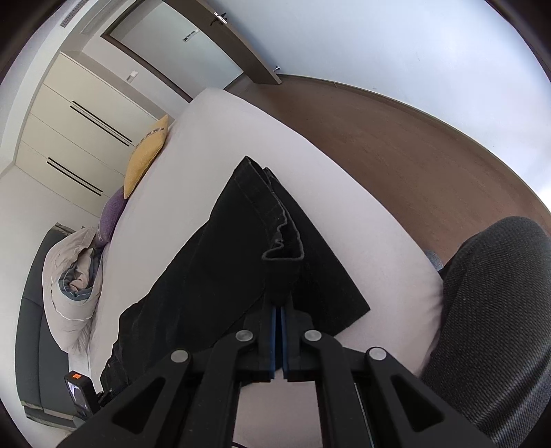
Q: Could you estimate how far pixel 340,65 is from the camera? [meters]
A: 1.075 meters
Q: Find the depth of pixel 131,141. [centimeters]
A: 178.3 centimeters
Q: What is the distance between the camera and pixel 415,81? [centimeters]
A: 71.1 centimeters
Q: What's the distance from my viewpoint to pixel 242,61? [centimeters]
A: 176.1 centimeters
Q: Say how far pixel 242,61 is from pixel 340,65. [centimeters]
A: 134.7 centimeters
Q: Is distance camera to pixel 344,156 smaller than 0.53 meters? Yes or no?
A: no
